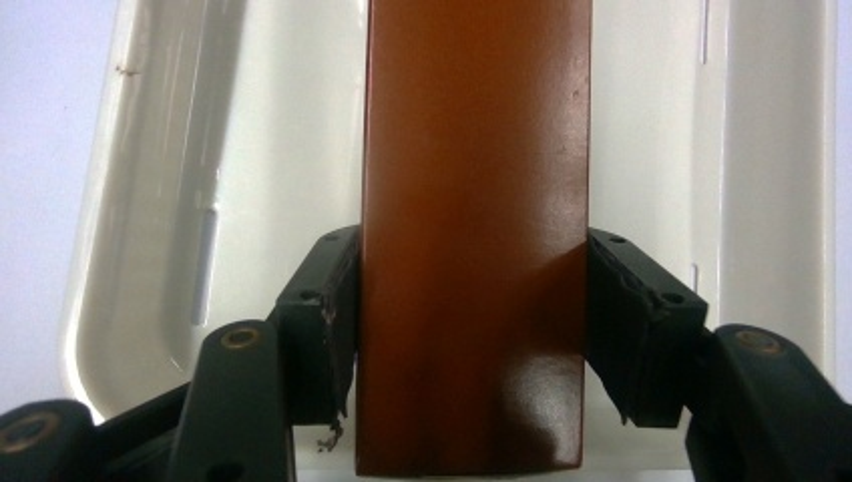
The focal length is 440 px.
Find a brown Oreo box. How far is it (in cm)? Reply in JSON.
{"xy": [469, 410], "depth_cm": 8.2}
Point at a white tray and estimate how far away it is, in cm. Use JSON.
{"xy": [226, 173], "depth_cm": 13.6}
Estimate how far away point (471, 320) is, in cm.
8.1
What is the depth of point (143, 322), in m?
0.121
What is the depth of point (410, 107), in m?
0.082
